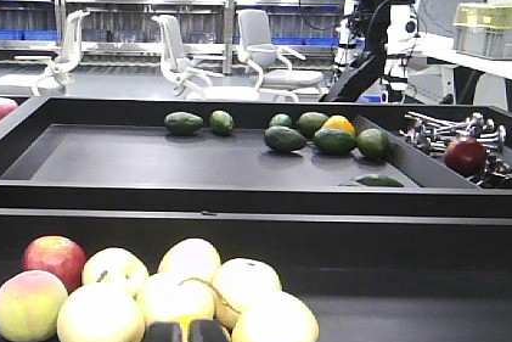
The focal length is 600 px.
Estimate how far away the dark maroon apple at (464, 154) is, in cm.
113.8
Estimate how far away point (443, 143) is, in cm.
137.8
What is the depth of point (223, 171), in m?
1.219
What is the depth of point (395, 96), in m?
2.268
